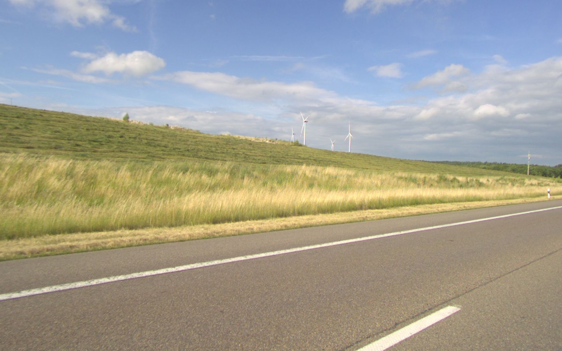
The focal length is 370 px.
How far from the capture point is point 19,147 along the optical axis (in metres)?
29.5

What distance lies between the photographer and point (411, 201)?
78.9 feet

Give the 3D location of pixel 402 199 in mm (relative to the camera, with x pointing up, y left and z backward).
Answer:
(-1483, -7574, -23951)

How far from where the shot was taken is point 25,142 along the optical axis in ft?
104

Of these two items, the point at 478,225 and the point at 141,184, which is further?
the point at 141,184

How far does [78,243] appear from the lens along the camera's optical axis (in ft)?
27.9

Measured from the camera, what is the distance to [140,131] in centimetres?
5991

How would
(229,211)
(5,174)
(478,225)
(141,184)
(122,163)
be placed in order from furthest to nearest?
(122,163) > (141,184) > (5,174) > (229,211) > (478,225)

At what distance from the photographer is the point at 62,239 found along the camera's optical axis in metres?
9.18

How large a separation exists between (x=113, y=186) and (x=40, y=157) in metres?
10.5

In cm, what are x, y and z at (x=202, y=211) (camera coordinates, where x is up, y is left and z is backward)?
(-134, 299, -1405)

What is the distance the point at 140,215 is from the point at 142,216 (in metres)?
0.36

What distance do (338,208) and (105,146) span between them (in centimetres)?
2831

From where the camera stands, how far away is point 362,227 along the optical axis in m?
12.6

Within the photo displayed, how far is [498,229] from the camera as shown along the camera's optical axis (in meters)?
12.1

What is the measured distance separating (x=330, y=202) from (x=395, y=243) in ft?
31.5

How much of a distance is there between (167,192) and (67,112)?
61.1m

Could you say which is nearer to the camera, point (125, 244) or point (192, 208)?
point (125, 244)

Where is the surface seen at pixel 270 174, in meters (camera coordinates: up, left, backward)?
(0.12, 1.08, -37.39)

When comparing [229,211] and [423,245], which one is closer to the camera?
[423,245]

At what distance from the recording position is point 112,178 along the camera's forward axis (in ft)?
68.9

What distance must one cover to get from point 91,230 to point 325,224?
754cm

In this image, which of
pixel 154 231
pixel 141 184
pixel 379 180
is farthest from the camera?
pixel 379 180
